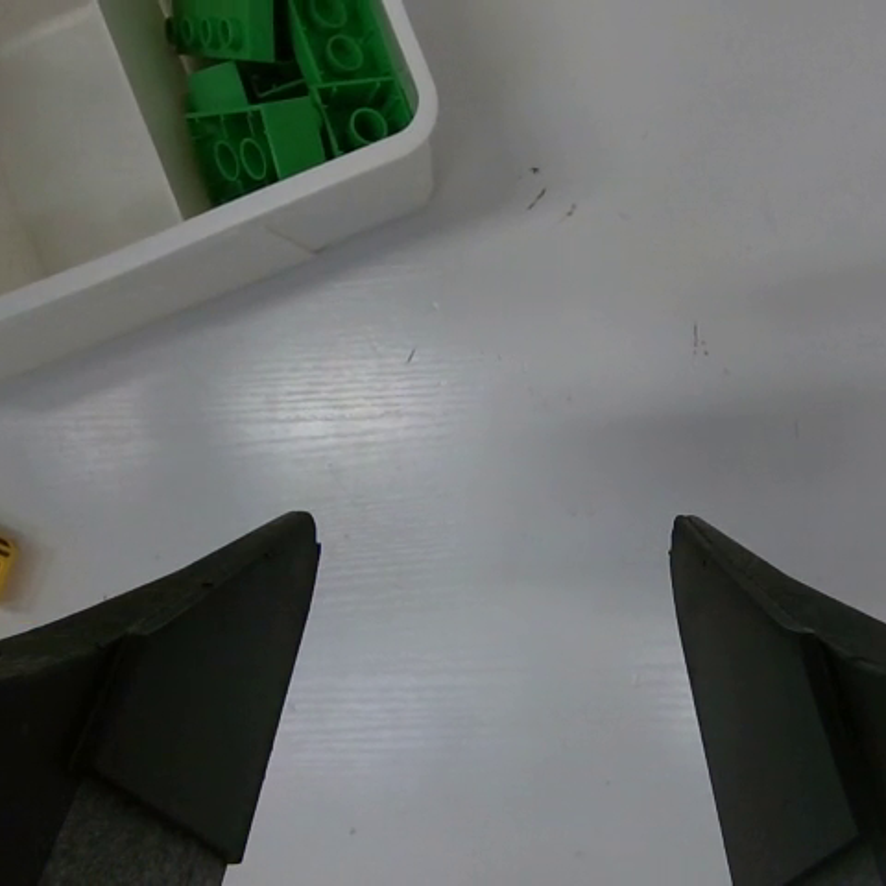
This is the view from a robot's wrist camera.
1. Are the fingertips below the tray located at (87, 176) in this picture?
Yes.
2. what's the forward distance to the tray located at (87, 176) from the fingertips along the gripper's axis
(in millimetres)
The fingertips would draw level with the tray located at (87, 176) after a forward move of 186 mm.
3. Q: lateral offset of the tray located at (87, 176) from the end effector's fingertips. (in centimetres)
The off-center distance of the tray located at (87, 176) from the gripper centerline is 17.1 cm to the left.
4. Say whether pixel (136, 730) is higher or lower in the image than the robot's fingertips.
Pixel (136, 730) is lower in the image.
